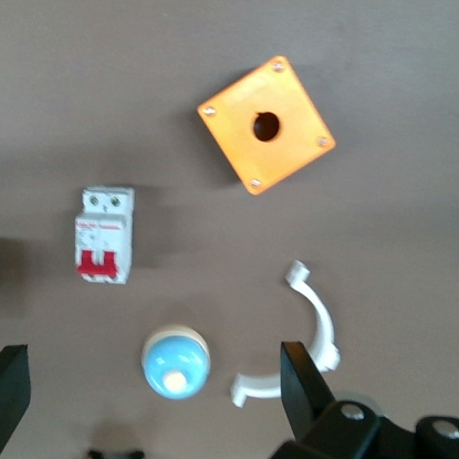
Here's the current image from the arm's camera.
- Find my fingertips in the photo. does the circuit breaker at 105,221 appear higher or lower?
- Higher.
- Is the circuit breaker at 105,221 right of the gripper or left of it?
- Left.
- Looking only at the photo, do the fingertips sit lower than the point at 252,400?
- No.
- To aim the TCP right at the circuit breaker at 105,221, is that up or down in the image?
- Up.
